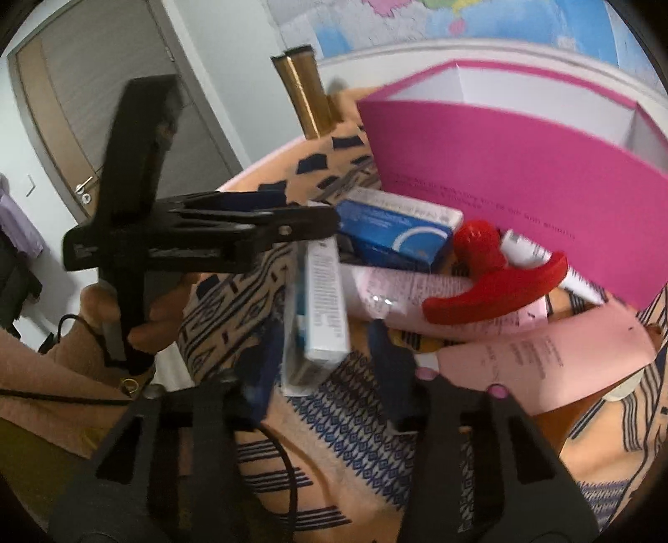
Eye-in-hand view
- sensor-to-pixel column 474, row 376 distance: 8.7 centimeters
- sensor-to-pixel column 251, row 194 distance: 21.2 centimeters
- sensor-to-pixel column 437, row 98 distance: 26.0 centimeters
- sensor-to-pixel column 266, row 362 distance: 8.5 centimeters
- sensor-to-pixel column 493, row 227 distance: 14.6 centimeters
